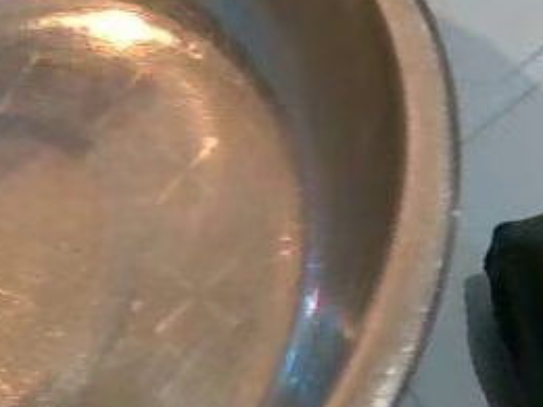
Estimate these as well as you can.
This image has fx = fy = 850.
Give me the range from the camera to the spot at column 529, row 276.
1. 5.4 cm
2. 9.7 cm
2
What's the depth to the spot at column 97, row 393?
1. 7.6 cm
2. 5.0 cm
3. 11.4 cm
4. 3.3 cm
3
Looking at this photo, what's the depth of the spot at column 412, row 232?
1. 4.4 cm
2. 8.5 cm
2
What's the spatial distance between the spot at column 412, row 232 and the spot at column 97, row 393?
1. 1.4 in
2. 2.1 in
2
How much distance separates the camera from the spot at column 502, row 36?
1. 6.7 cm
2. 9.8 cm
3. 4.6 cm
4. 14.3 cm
4
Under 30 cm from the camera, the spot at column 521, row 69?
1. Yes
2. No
1
